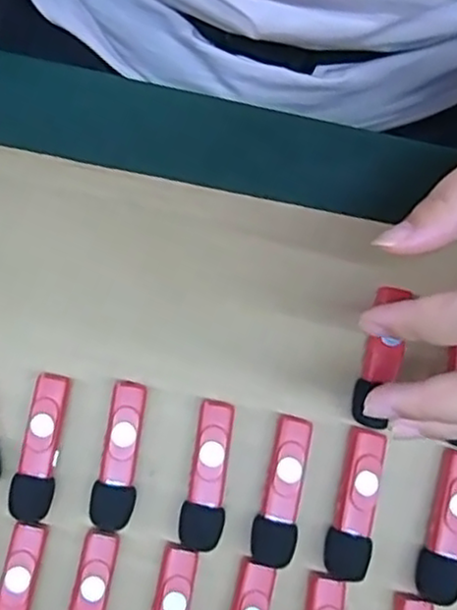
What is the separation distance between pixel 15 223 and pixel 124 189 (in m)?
0.057

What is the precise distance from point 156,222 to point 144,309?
0.044m

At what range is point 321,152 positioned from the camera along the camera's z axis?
0.349 m

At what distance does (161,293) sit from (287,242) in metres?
0.067

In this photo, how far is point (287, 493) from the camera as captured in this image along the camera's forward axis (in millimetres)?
313

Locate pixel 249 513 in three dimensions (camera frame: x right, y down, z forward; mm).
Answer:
(9, 97, 328)

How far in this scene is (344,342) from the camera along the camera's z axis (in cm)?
33.4

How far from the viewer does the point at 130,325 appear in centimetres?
33.6

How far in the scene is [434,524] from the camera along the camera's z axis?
0.319 metres

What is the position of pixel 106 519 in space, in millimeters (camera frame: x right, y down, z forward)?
(-56, 97, 314)

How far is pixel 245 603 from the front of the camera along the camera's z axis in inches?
12.26

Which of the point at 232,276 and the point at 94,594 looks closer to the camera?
the point at 94,594

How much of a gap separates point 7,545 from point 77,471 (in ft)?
0.146

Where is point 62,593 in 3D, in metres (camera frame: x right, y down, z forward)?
(-0.077, 0.133, 0.320)

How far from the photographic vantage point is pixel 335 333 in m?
0.336

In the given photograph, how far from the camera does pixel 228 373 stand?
1.107ft

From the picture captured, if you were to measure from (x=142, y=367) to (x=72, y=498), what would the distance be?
0.228 ft

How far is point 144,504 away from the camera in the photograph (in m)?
0.326

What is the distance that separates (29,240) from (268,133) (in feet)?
0.442

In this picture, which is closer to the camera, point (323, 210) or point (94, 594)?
point (94, 594)
